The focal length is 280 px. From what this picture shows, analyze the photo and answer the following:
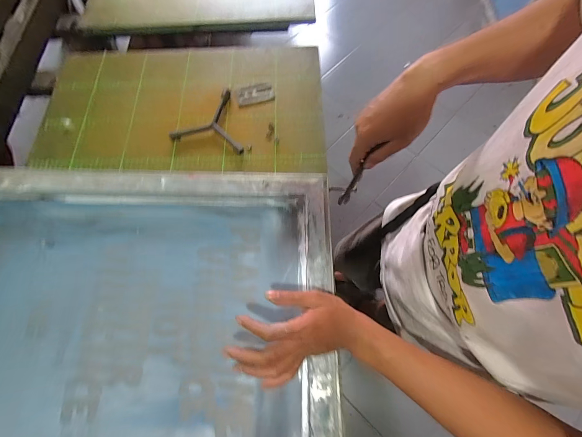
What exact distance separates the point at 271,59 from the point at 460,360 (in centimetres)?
68.0

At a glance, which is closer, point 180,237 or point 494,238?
point 494,238

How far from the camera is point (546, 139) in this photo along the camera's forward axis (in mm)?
207

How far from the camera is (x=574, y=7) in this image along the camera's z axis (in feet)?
0.97

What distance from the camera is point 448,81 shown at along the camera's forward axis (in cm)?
30.9

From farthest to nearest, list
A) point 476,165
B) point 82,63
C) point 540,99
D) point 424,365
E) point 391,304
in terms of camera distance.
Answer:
point 82,63 → point 391,304 → point 424,365 → point 476,165 → point 540,99

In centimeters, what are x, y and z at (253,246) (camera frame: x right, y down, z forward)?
(-6.4, 4.7, 47.5)

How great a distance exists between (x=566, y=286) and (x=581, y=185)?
2.63 inches

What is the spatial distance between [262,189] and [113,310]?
300 mm

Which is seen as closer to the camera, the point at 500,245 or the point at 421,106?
the point at 500,245

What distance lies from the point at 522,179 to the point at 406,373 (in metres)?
0.24

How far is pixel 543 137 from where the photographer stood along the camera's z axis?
0.21m

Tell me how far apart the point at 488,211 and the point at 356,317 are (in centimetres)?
20.0

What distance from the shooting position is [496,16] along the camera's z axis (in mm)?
2079

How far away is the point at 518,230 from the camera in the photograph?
0.747ft

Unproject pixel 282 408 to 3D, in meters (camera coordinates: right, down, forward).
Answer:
(-0.012, 0.270, 0.397)

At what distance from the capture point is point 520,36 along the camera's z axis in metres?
0.30

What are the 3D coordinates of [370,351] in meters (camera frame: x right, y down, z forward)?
(0.102, 0.170, 0.358)

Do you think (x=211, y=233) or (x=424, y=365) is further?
(x=211, y=233)

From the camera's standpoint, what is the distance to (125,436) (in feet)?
1.22

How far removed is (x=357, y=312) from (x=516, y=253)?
0.20m

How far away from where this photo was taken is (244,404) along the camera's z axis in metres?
0.40

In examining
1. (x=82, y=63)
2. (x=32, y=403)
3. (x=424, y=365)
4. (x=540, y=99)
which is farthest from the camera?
(x=82, y=63)
